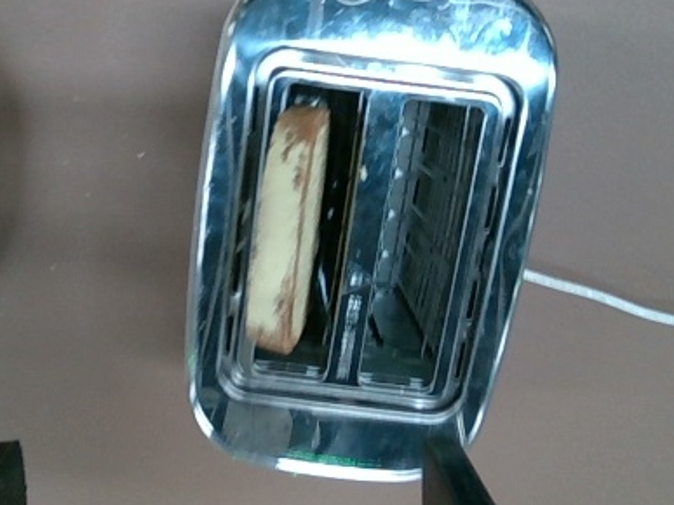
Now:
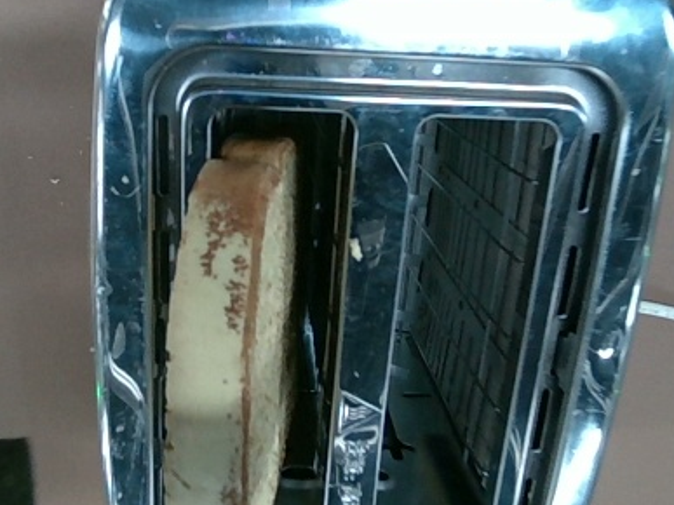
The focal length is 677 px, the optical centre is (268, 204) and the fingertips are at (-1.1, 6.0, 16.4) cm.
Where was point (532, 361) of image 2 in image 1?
[466, 256]
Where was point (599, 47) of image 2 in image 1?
[509, 67]
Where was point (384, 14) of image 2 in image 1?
[388, 39]
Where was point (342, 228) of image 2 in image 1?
[355, 167]
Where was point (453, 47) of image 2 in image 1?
[426, 60]
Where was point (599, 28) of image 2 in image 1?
[509, 56]
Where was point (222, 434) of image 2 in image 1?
[285, 246]
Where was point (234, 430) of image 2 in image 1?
[292, 245]
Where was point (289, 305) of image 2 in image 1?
[322, 197]
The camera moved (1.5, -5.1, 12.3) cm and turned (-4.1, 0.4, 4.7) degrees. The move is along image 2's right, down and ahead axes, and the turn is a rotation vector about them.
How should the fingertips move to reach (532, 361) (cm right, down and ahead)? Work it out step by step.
Match in image 1: (466, 256)
Lens distortion: small
With the camera's turn undone = (466, 256) rotated by (4.1, -0.4, -4.7) degrees = (462, 191)
Parallax in y = 191 − 361 = -170 px
Pixels from centre = 191 − 204 = -13 px
Depth = (focal length × move down − pixels from centre × move ahead) / parallax = (677 × (-5.1) − (-13) × 12.3) / (-170) = (-3452.7 − (-159.9)) / (-170) = -3292.8 / (-170) = 19.4 cm
Right of the camera = (x − centre x) × depth / focal length = (532 − 268) × 19.4 / 677 = 7.6 cm
Down from the camera = (y − centre y) × depth / focal length = (361 − 204) × 19.4 / 677 = 4.5 cm
Offset = (right, down, depth) − fingertips = (7.6, 4.5, 19.4) − (-1.1, 6.0, 16.4) = (8.7, -1.5, 3.0) cm
Between the fingers? no
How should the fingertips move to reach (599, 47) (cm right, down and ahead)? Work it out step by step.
Match in image 1: (509, 67)
Lens distortion: small
With the camera's turn undone = (509, 67) rotated by (4.1, -0.4, -4.7) degrees = (494, -3)
Parallax in x = 494 − 599 = -105 px
Pixels from centre = 494 − 268 = 226 px
Depth = (focal length × move right − pixels from centre × move ahead) / parallax = (677 × 1.5 − 226 × 12.3) / (-105) = (1015.5 − 2779.8) / (-105) = -1764.3 / (-105) = 16.8 cm
Right of the camera = (x − centre x) × depth / focal length = (599 − 268) × 16.8 / 677 = 8.2 cm
Down from the camera = (y − centre y) × depth / focal length = (47 − 204) × 16.8 / 677 = -3.9 cm
Offset = (right, down, depth) − fingertips = (8.2, -3.9, 16.8) − (-1.1, 6.0, 16.4) = (9.3, -9.9, 0.4) cm
Between the fingers? no
